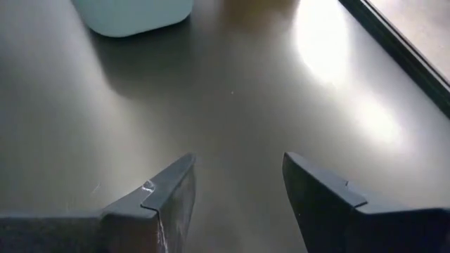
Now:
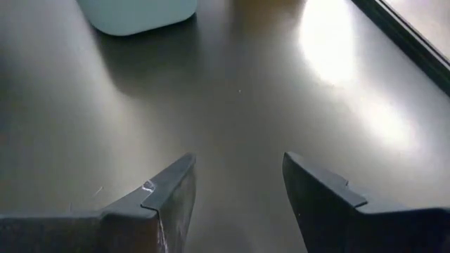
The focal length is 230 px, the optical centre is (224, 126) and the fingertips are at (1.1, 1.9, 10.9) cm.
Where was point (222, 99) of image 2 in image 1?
[217, 100]
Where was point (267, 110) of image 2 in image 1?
[262, 111]
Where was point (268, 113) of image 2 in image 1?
[264, 114]
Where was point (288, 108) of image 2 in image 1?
[283, 109]
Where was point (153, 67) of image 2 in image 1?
[148, 68]
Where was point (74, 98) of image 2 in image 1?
[69, 98]
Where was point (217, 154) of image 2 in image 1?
[212, 153]
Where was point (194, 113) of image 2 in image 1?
[189, 113]
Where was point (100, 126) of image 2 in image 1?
[96, 126]
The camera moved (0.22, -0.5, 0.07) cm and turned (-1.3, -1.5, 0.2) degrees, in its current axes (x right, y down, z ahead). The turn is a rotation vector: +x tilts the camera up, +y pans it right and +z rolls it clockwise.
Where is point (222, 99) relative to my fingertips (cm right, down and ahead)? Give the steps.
In image 1: (217, 100)
Lens distortion: small
Without the rotation = (217, 100) rotated by (1.3, 1.5, -0.2) degrees = (223, 95)
Disparity in y = 95 - 99 = -4 px, too small to triangulate
Estimated depth: about 29.1 cm
Right of the camera = (x - centre x) * depth / focal length = (222 - 224) * 29.1 / 230 = -0.3 cm
Down from the camera = (y - centre y) * depth / focal length = (99 - 126) * 29.1 / 230 = -3.4 cm
Offset = (right, down, depth) - fingertips = (-0.3, -3.4, 29.1) - (1.1, 1.9, 10.9) = (-1.4, -5.3, 18.2) cm
Between the fingers? no
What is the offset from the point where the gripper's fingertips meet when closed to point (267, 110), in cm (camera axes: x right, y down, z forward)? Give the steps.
In image 1: (262, 111)
Lens distortion: small
Without the rotation = (262, 111) rotated by (1.3, 1.5, -0.2) degrees = (268, 106)
Disparity in y = 106 - 110 = -4 px, too small to triangulate
Estimated depth: about 29.2 cm
Right of the camera = (x - centre x) * depth / focal length = (267 - 224) * 29.2 / 230 = 5.5 cm
Down from the camera = (y - centre y) * depth / focal length = (110 - 126) * 29.2 / 230 = -2.0 cm
Offset = (right, down, depth) - fingertips = (5.5, -2.0, 29.2) - (1.1, 1.9, 10.9) = (4.4, -3.9, 18.3) cm
Between the fingers? no
